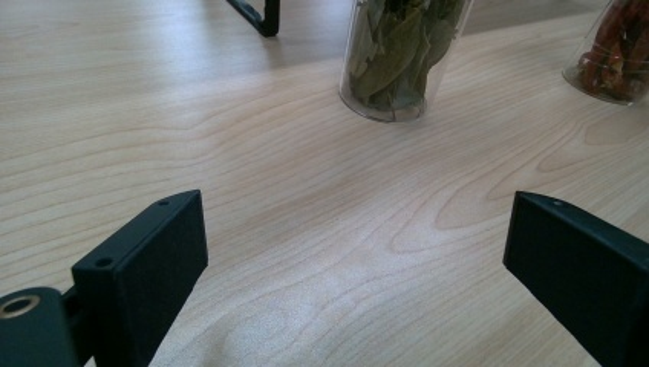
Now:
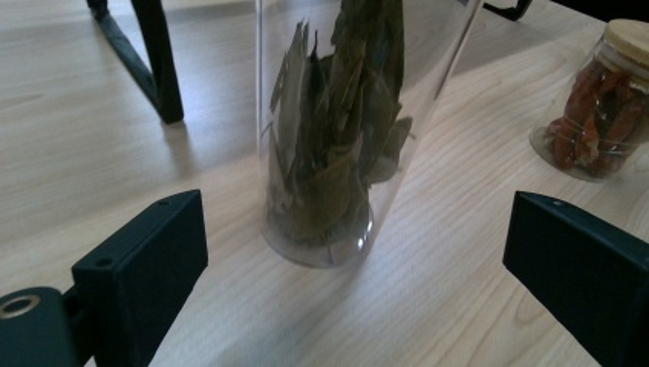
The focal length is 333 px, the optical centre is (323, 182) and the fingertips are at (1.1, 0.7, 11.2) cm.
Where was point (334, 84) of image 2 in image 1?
out of view
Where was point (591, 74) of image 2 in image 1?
[618, 4]
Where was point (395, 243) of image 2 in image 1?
[444, 118]
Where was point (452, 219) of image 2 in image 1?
[490, 111]
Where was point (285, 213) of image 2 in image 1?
[367, 69]
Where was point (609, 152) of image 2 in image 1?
[633, 71]
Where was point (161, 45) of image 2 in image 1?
out of view
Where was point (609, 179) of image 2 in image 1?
[633, 103]
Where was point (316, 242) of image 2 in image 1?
[384, 103]
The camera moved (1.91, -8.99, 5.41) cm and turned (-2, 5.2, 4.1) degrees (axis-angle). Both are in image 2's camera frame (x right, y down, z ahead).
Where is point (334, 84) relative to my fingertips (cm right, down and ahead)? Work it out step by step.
Same point in image 1: out of view, so can't triangulate
Estimated depth ≈ 10.3 cm
Right of the camera = (x - centre x) × depth / focal length = (334 - 323) × 10.3 / 333 = 0.3 cm
Down from the camera = (y - centre y) × depth / focal length = (84 - 182) × 10.3 / 333 = -3.0 cm
Offset = (right, down, depth) - fingertips = (0.3, -3.0, 10.3) - (1.1, 0.7, 11.2) = (-0.8, -3.7, -0.9) cm
Between the fingers? no
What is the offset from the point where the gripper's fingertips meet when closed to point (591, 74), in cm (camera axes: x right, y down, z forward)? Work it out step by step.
Same point in image 1: (618, 4)
Lens distortion: small
With the camera's turn undone = (618, 4) rotated by (2, -5.2, -4.1) degrees = (560, -17)
Shift in y = -17 - 74 = -91 px
Pixels from centre = -17 - 182 = -199 px
Depth = (focal length × move down - pixels from centre × move ahead) / shift = (333 × (-8.99) - (-199) × 5.41) / (-91) = (-2993.67 - (-1076.59)) / (-91) = -1917.08 / (-91) = 21.1 cm
Right of the camera ≈ 17.3 cm
Down from the camera ≈ -6.9 cm
Offset = (right, down, depth) - fingertips = (17.3, -6.9, 21.1) - (1.1, 0.7, 11.2) = (16.2, -7.6, 9.9) cm
Between the fingers? no
